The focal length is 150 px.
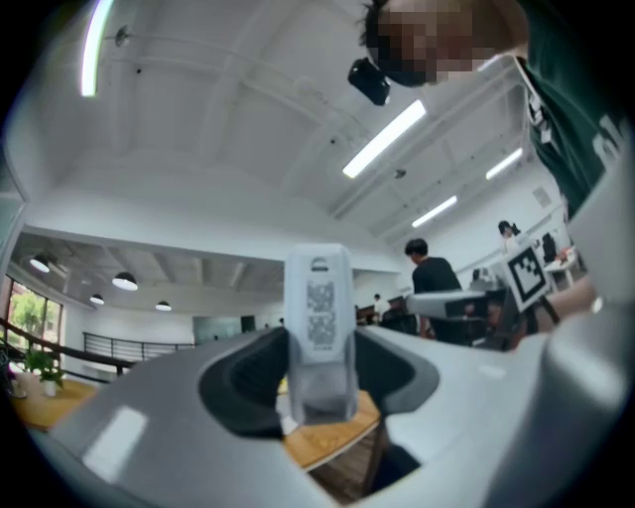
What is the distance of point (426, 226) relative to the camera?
14.364ft

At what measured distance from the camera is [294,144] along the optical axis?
2.065 m

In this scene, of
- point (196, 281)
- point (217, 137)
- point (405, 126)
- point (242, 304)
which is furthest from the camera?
point (242, 304)

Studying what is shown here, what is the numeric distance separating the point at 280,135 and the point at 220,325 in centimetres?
753.4

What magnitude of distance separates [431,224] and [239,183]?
5.449 m

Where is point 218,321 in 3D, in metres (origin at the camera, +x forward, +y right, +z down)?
(5.815, -4.641, 3.089)

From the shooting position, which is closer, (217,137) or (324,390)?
(324,390)

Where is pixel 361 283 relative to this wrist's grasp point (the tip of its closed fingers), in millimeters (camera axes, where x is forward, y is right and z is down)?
(5833, 1713, 1102)

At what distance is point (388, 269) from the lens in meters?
4.038

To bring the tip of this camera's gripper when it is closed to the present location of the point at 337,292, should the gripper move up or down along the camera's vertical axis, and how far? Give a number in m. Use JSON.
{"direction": "up", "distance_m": 0.025}

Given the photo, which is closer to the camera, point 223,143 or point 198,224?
point 198,224

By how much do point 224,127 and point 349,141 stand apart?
1.790 metres

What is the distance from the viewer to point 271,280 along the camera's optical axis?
601.8 cm

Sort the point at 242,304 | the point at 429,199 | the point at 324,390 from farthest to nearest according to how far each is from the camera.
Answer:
the point at 242,304
the point at 429,199
the point at 324,390

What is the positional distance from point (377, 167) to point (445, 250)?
3470 mm

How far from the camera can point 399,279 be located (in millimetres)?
4753

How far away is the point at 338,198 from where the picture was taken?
10.672 feet

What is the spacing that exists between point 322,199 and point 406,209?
238.6cm

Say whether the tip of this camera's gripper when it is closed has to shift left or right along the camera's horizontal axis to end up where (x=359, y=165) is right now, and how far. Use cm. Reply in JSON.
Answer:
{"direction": "right", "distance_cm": 48.7}

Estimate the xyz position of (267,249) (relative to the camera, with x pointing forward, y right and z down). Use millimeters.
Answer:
(1979, -711, -76)

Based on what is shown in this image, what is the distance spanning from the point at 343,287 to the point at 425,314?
13.1 cm

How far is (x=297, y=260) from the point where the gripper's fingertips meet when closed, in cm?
5.6

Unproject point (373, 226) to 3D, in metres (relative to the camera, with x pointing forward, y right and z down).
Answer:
(4.297, 1.616, -0.851)

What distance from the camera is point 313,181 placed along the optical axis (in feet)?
9.009

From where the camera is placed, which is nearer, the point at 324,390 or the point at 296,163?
the point at 324,390

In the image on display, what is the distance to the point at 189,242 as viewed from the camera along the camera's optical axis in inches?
53.45

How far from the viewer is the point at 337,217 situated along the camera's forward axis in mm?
3460
